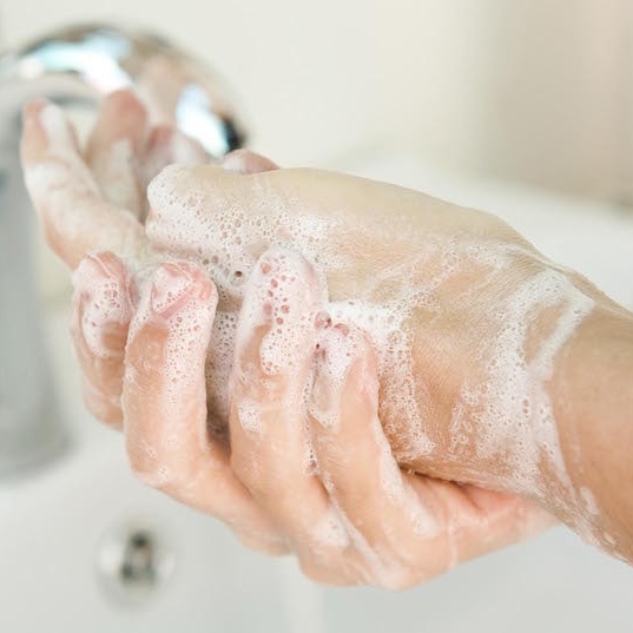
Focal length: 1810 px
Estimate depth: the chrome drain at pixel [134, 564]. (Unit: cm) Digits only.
60.1

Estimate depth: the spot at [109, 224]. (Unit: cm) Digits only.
47.3

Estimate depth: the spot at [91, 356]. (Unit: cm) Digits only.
45.8

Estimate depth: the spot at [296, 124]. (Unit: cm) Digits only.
76.8

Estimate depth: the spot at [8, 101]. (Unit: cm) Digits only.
52.3

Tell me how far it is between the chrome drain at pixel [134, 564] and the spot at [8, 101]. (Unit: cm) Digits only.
16.7

